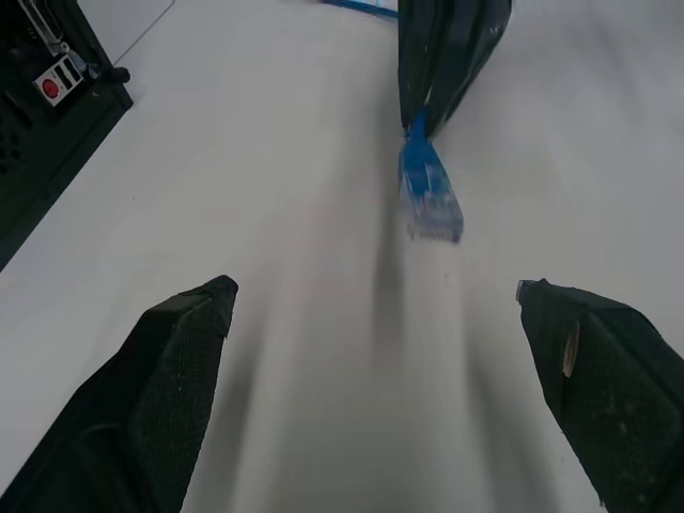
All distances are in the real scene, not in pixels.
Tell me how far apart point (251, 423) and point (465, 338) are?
0.08m

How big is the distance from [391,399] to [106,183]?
7.37 inches

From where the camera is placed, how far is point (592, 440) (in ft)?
0.24

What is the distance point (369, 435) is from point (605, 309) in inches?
3.17

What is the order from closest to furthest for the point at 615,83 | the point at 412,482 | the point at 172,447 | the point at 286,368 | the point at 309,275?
1. the point at 172,447
2. the point at 412,482
3. the point at 286,368
4. the point at 309,275
5. the point at 615,83

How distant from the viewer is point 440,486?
117 mm

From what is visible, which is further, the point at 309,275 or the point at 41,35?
the point at 41,35

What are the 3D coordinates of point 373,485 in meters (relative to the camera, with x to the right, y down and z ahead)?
(0.009, 0.065, 0.119)

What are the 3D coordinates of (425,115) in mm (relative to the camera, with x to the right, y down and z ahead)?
(26, -44, 131)

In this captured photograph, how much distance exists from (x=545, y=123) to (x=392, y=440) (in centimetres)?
16.8

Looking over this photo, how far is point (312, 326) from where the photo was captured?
15.3 centimetres

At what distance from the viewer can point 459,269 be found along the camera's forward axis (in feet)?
0.53

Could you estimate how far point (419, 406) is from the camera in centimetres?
13.1

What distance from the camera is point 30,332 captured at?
0.549 ft

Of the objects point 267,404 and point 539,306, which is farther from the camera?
point 267,404

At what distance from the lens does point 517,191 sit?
0.18m

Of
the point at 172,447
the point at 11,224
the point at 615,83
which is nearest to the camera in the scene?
the point at 172,447

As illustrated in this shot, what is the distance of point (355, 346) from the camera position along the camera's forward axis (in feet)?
0.48

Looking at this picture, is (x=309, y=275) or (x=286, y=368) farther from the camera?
(x=309, y=275)

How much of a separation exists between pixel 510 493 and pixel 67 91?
0.880 ft

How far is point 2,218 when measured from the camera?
7.43 inches

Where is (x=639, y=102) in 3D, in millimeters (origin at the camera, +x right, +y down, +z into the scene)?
(147, -78, 207)

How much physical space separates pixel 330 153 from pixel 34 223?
149 millimetres
